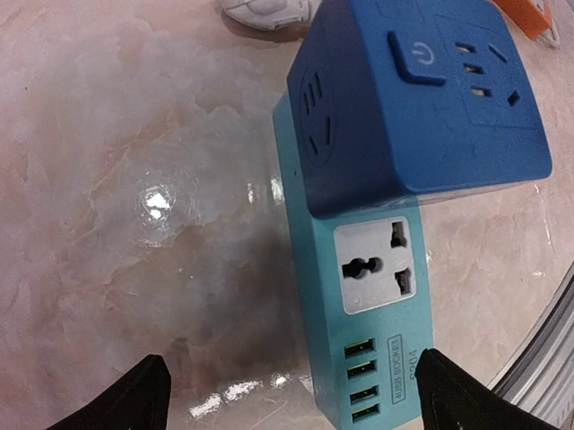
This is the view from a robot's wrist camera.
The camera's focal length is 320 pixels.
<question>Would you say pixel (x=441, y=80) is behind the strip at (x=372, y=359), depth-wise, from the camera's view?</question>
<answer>no</answer>
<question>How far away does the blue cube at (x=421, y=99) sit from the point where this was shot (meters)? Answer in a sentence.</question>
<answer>In this image, the depth of the blue cube at (x=421, y=99) is roughly 0.058 m.</answer>
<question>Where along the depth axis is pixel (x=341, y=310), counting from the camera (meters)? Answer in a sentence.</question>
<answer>Pixel (x=341, y=310) sits 0.113 m from the camera.</answer>
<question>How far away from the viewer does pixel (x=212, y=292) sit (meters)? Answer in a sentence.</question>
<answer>The image puts pixel (x=212, y=292) at a depth of 0.131 m.</answer>
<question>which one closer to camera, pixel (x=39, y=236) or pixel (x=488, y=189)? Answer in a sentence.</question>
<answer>Comparing pixel (x=39, y=236) and pixel (x=488, y=189), the smaller distance from the camera belongs to pixel (x=488, y=189).</answer>
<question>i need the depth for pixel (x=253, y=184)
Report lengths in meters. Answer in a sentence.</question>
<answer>From the viewpoint of this photo, pixel (x=253, y=184) is 0.139 m away.</answer>
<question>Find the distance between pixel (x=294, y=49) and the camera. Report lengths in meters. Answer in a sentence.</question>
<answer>The distance from the camera to pixel (x=294, y=49) comes out to 0.151 m.</answer>
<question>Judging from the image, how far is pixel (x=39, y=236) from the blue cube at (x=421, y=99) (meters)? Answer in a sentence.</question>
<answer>A straight line from pixel (x=39, y=236) to the blue cube at (x=421, y=99) would be 0.153 m long.</answer>
